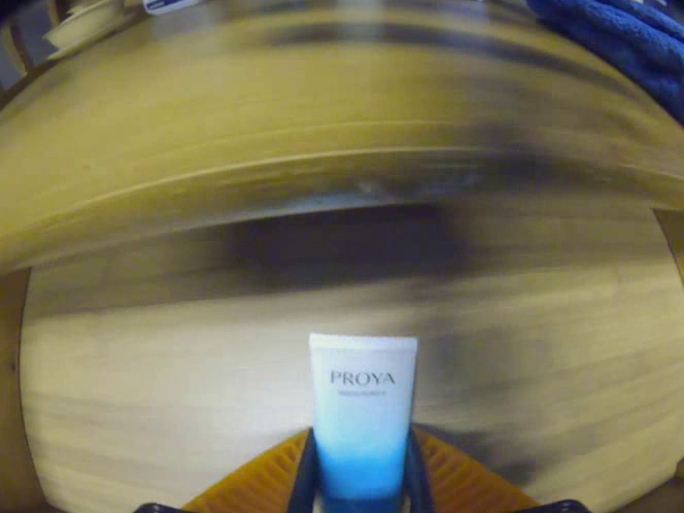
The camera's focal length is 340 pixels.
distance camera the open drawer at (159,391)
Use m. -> 0.150
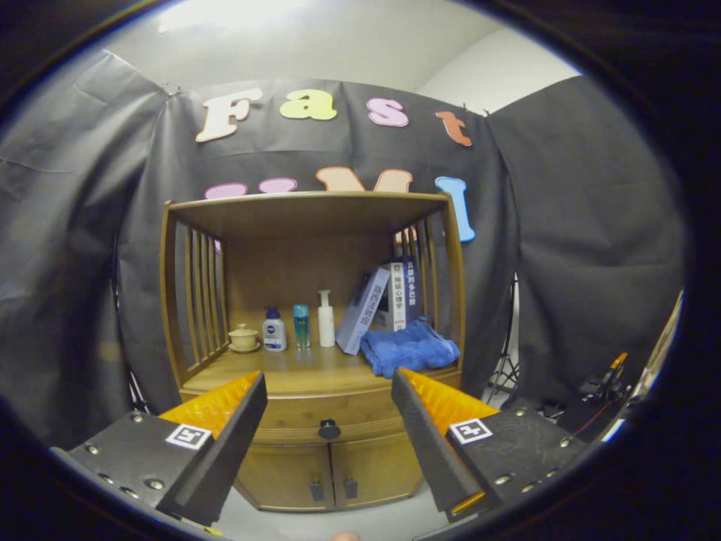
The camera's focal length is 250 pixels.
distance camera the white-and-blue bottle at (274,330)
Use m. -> 0.614
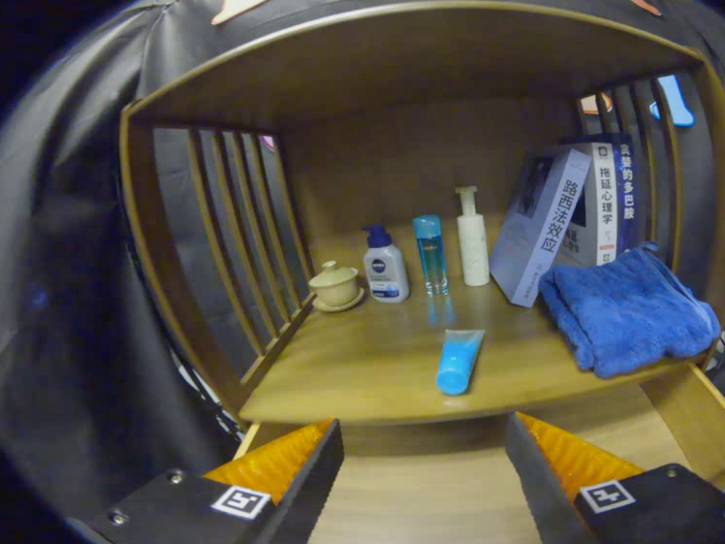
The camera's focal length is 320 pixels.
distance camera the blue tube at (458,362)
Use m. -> 0.268
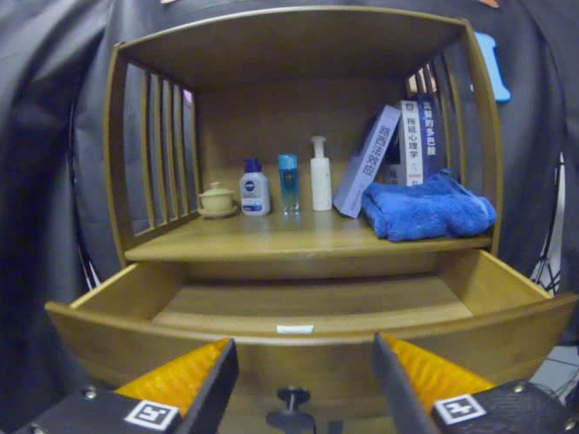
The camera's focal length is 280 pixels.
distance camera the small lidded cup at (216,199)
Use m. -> 0.541
